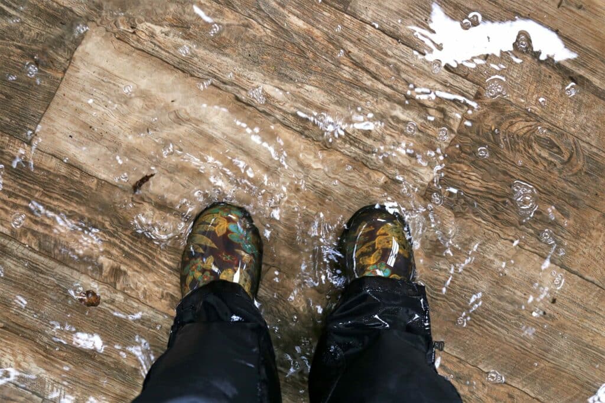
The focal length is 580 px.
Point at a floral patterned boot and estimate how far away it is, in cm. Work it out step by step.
Location: (222, 250)
Opposite edges: (183, 296), (245, 210)
Size in pixels = sqrt((245 - 183)^2 + (296 - 210)^2) = 106 px
Real size ≈ 13.8 cm
Distance from the camera = focal length * real size / size in pixels = 580 * 13.8 / 106 = 75.5 cm
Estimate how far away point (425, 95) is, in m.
0.795
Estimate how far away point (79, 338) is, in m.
0.773
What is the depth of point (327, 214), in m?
0.790
